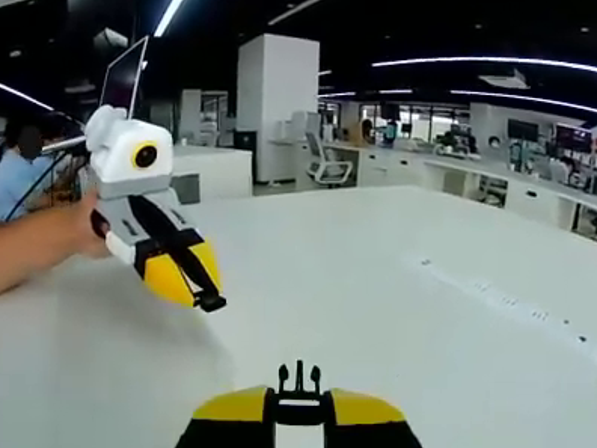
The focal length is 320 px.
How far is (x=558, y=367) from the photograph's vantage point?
18.1 centimetres

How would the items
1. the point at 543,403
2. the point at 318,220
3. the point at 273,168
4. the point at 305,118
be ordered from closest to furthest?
the point at 543,403
the point at 318,220
the point at 305,118
the point at 273,168

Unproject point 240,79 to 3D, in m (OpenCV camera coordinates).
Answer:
(-0.971, -2.465, 4.944)

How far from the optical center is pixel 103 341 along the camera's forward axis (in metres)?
0.219

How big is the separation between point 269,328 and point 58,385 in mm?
182

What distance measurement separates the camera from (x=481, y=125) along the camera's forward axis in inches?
172.93

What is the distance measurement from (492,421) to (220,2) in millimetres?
4522

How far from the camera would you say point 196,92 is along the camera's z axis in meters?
5.144

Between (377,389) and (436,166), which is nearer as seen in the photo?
(377,389)

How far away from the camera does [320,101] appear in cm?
538.4

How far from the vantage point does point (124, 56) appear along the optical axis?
72.3 centimetres

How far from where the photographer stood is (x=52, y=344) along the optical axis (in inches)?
7.91

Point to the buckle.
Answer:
(299, 386)

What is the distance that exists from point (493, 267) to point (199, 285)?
1.243 feet

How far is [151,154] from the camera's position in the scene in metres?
0.262

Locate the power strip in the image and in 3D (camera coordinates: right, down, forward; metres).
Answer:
(505, 303), at (0.229, 0.083, 0.289)

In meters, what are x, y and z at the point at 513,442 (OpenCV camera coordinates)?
(0.133, 0.130, 0.126)

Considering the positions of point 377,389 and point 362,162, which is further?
point 362,162

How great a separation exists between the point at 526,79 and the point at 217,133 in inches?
213.19
